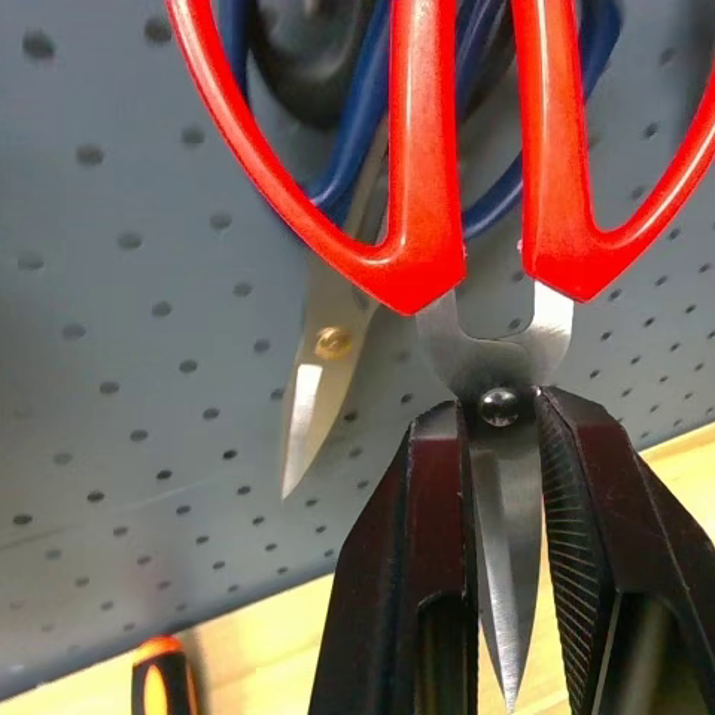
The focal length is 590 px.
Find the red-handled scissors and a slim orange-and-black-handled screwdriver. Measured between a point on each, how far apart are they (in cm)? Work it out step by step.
Red-handled scissors: at (577, 256), depth ≈ 8.2 cm
Slim orange-and-black-handled screwdriver: at (164, 685), depth ≈ 25.3 cm
Offset in the image plane ≈ 21.1 cm
Depth offset = 25.3 - 8.2 = 17.1 cm
Straight-line distance = √(offset in the image plane² + depth offset²) = √(21.1² + 17.1²) = 27.2 cm
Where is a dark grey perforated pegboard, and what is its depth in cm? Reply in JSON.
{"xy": [137, 282], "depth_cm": 17.4}
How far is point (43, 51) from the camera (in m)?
0.130
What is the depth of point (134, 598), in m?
0.272
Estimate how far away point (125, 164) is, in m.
0.151
